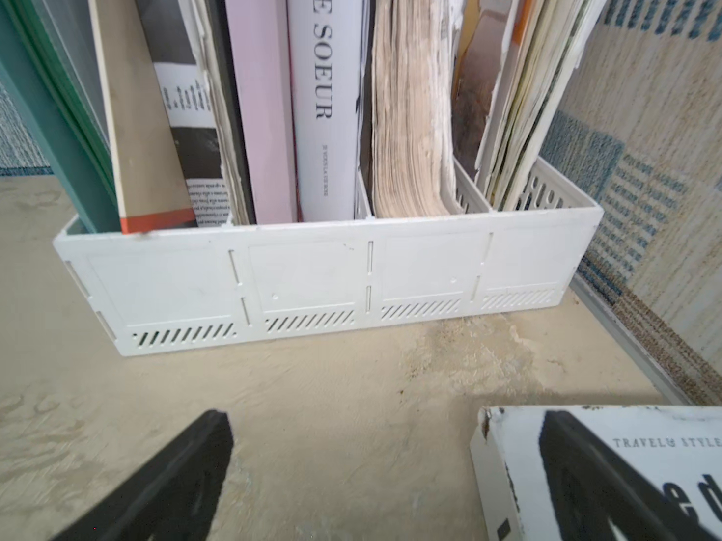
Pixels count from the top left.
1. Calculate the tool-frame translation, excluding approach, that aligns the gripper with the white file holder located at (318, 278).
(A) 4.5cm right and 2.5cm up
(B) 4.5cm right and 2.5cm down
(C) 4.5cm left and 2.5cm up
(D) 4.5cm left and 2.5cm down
D
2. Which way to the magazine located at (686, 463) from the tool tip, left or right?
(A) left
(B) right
B
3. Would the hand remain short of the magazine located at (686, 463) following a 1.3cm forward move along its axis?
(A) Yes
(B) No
A
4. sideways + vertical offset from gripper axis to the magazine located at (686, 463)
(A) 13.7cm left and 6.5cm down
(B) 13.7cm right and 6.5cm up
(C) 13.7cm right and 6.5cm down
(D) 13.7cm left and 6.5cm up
C
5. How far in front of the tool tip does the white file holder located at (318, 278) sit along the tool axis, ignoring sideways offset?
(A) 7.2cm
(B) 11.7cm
B
